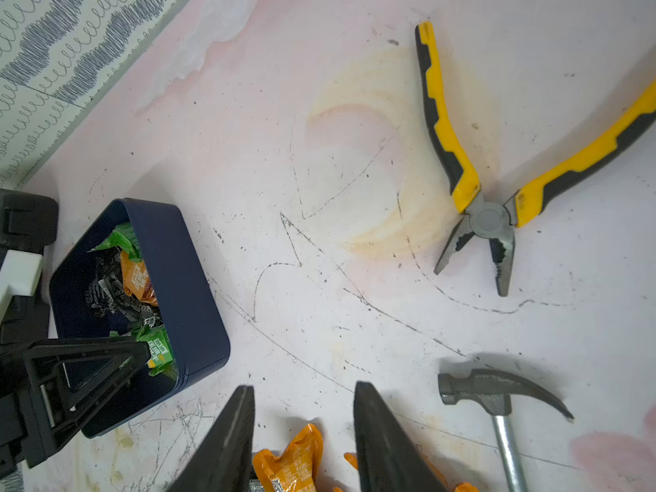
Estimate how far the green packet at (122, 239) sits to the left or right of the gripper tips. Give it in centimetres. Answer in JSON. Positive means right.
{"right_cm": -18}

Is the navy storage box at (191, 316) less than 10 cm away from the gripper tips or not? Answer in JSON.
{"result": false}

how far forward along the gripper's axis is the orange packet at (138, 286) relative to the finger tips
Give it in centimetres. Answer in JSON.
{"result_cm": 16}

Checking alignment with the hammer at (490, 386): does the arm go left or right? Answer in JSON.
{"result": "right"}

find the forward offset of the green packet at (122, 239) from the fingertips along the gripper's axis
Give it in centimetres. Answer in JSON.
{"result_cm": 19}

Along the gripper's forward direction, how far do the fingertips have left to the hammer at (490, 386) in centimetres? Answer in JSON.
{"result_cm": 5}

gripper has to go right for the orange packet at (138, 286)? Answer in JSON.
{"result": false}

